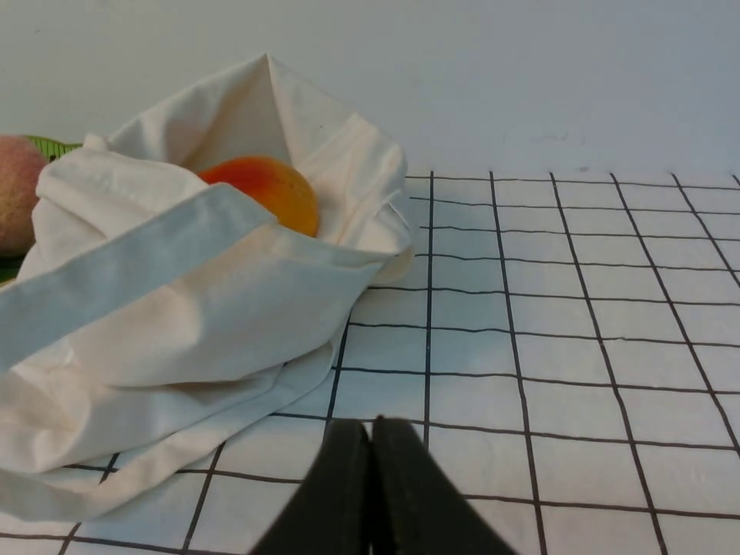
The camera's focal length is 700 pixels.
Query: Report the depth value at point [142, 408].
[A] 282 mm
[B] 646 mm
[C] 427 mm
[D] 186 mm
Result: A
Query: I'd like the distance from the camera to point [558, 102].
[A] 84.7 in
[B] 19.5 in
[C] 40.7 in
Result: B
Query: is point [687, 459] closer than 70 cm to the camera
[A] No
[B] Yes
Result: B
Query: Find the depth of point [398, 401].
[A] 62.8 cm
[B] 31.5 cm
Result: B
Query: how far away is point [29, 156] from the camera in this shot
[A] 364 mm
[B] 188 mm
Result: A
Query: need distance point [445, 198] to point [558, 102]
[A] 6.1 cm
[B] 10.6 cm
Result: B
